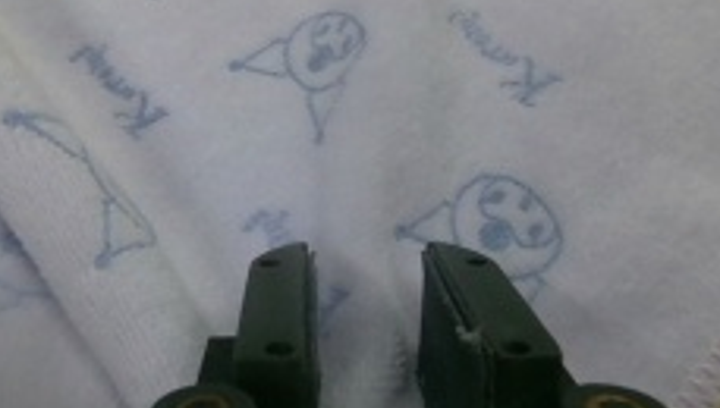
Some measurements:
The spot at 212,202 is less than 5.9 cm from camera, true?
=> no
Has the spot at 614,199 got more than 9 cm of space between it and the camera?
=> yes
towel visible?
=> yes
